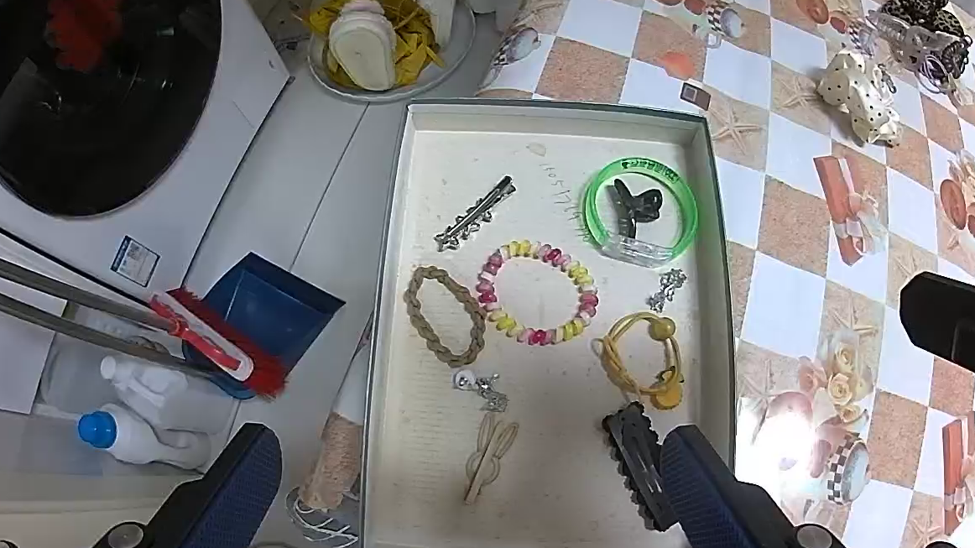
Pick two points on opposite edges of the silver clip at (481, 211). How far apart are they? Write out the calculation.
Actual span: about 6.5 cm
Edge pixels: (438, 248), (513, 185)
Span in pixels = sqrt((513 - 438)^2 + (248 - 185)^2) = 98 px
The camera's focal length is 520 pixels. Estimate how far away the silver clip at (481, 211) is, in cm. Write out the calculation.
Distance = focal length * actual span / span in pixels = 520 * 6.5 / 98 = 34.5 cm
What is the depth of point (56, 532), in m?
0.393
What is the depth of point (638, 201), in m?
0.322
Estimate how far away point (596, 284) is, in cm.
32.4
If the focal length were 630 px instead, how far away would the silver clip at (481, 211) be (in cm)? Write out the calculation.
Distance = focal length * actual span / span in pixels = 630 * 6.5 / 98 = 41.8 cm
